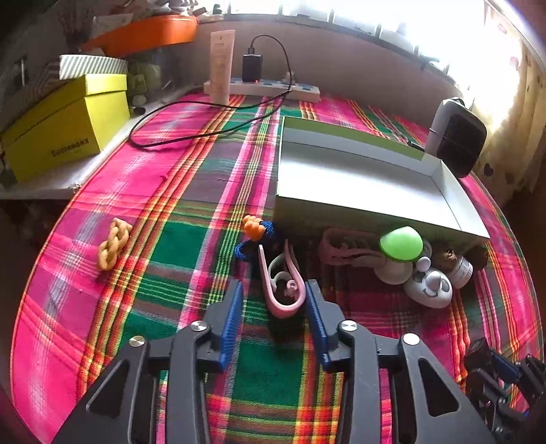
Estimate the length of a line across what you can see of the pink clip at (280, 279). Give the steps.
Physical span ≈ 2.3 cm
Endpoints: (262, 283), (300, 276)
Span in pixels = √((300 − 262)² + (283 − 276)²) = 39 px
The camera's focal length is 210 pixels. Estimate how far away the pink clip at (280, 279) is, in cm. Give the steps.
Depth = focal length × physical span / span in pixels = 210 × 2.3 / 39 = 12.4 cm
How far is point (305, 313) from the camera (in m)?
0.12
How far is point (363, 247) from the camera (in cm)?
13.8
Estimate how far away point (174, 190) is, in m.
0.18
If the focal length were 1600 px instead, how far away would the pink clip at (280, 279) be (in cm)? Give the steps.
Depth = focal length × physical span / span in pixels = 1600 × 2.3 / 39 = 94.4 cm
